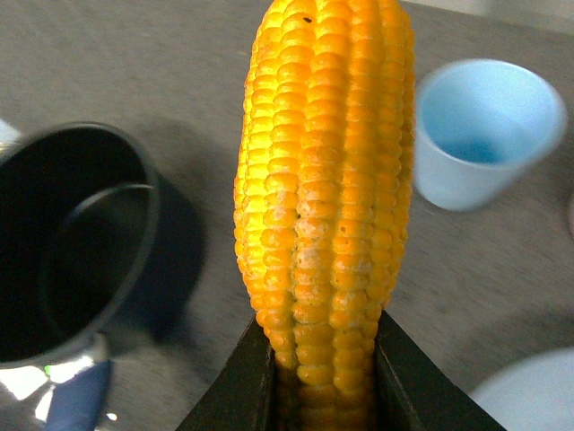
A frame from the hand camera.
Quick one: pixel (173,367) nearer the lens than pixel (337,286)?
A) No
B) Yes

A

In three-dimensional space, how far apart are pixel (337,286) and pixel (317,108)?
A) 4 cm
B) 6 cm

A

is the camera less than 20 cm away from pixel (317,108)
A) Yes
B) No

A

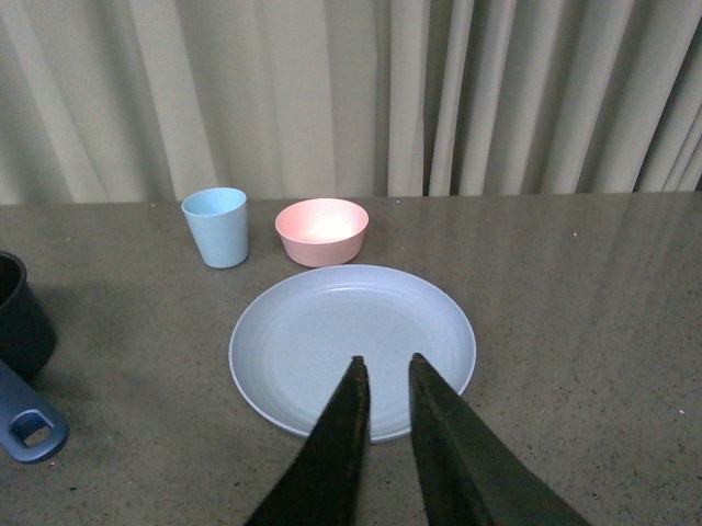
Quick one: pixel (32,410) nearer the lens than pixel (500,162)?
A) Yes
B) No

A

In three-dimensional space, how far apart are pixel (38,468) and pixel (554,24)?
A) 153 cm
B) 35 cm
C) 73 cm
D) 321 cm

C

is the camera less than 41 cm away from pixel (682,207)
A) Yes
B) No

B

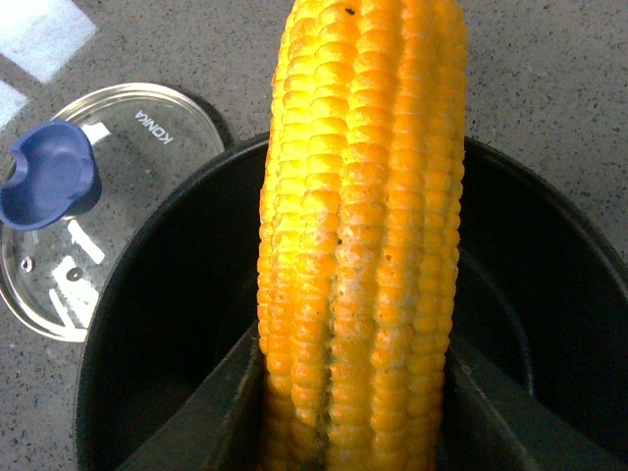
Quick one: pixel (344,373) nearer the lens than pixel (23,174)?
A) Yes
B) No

A

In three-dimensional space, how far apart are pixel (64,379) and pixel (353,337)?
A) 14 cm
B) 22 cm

B

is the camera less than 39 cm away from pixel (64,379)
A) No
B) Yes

B

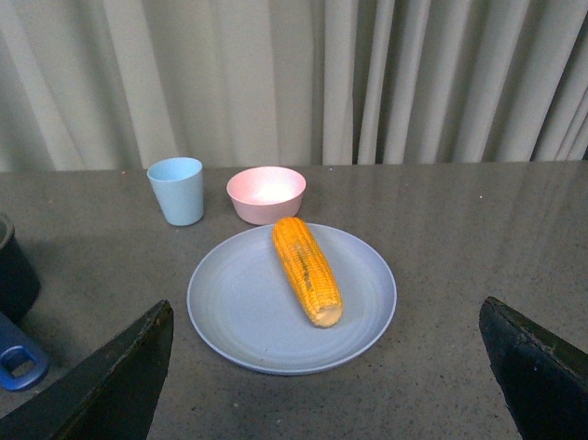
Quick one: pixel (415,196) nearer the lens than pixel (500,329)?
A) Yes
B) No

B

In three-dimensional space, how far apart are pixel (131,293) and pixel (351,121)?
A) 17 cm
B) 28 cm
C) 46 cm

C

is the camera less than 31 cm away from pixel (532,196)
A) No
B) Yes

A

